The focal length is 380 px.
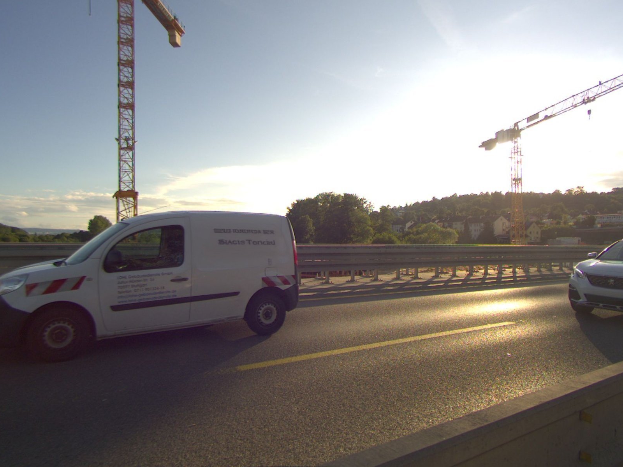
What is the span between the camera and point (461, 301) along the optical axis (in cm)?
900

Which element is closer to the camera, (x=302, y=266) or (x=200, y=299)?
(x=200, y=299)

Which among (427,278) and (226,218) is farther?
(427,278)

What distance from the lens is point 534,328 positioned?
645cm

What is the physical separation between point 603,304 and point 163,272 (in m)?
9.38

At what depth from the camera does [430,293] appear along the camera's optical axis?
1001 centimetres

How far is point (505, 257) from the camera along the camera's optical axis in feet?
54.5

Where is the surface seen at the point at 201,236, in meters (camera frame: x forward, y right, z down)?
(5.26, -1.54, 0.03)

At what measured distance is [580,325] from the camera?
6.75 meters

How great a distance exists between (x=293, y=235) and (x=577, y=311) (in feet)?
20.1

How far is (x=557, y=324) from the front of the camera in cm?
686

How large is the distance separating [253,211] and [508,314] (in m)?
5.35

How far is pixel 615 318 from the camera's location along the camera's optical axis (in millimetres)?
7608

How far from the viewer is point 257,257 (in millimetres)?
5683

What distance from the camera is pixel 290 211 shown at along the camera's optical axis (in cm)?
652

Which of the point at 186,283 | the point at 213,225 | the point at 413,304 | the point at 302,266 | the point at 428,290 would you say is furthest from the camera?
the point at 428,290

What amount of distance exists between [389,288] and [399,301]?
2178 mm

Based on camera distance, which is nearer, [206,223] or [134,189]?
[206,223]

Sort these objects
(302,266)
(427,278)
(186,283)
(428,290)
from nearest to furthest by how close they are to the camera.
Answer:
(186,283), (302,266), (428,290), (427,278)

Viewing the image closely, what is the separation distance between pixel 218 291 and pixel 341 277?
2.22 m

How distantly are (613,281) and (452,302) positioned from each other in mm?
3127

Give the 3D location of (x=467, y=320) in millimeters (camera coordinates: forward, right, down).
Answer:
(6982, 2773, 1495)

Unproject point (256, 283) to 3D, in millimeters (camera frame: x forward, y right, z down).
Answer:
(5611, -824, 713)
